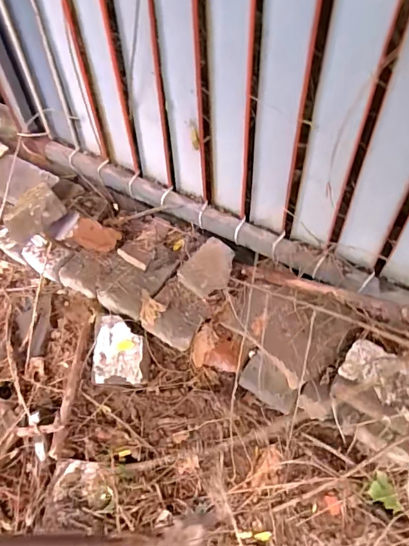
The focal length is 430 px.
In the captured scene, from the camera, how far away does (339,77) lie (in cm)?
69.2

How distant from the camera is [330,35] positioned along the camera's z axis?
24.56 inches

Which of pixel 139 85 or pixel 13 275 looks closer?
pixel 139 85

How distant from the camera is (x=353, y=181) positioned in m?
0.760

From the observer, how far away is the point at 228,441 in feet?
2.896

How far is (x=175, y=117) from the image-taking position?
867mm

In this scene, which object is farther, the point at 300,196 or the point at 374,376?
the point at 300,196

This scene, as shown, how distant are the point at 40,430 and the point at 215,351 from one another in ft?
1.285

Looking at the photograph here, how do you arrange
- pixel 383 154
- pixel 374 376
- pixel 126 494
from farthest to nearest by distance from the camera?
pixel 126 494
pixel 374 376
pixel 383 154

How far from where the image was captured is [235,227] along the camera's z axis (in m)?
0.968

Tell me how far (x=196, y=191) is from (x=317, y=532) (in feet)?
2.428

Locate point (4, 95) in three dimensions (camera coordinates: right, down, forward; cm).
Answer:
(-64.1, -56.6, 137.7)

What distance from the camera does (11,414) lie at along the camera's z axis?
3.110 feet

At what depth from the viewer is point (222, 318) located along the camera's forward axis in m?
0.900

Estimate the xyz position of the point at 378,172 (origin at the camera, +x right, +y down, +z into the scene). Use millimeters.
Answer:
(300, -173, 739)

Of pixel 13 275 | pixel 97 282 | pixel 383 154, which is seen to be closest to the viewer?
pixel 383 154

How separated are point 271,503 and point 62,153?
3.246ft

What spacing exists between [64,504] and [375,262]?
782 mm

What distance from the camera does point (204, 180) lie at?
98.1 cm

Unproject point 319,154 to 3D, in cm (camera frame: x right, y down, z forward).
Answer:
(21.1, -21.9, 79.1)

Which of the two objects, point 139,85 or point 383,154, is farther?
point 139,85

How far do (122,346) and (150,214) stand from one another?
330 millimetres

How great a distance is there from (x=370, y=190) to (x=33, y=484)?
0.903m
